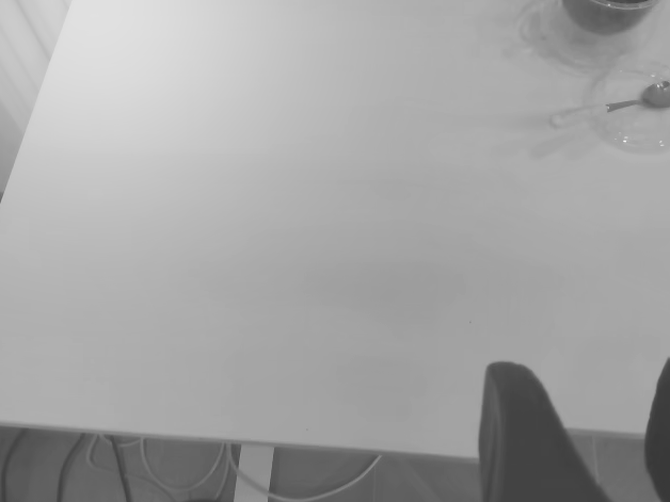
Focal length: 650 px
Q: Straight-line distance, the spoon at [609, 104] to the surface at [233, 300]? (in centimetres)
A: About 35.2 cm apart.
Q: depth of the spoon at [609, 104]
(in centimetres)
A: I'd estimate 55.3 cm.
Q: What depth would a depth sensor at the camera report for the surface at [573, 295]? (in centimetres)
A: I'd say 48.4 cm.
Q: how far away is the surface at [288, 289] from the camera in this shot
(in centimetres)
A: Close to 49.4 cm.
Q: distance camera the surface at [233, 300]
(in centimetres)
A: Roughly 49.2 cm.
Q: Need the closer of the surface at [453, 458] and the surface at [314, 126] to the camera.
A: Looks like the surface at [453, 458].
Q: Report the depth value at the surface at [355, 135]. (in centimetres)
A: It's roughly 55.2 cm from the lens.
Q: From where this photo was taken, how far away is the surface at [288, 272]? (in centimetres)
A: 50.0 cm from the camera.
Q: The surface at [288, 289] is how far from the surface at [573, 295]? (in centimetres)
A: I get 21.2 cm.
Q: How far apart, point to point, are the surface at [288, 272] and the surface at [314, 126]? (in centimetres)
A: It comes to 13.7 cm.
